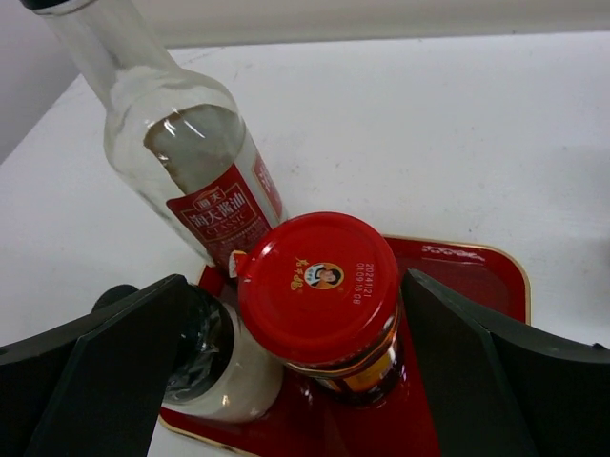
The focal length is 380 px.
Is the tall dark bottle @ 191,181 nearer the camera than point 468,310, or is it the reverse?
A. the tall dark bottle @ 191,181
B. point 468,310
B.
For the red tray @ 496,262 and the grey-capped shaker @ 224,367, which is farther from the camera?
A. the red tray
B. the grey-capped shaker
A.
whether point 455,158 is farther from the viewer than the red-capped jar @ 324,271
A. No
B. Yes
B.
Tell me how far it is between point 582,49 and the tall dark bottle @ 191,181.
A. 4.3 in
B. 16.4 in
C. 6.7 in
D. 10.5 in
B.
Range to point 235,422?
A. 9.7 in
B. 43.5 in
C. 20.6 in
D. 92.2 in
A.
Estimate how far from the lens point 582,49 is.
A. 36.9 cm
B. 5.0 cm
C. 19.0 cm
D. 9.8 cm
A.
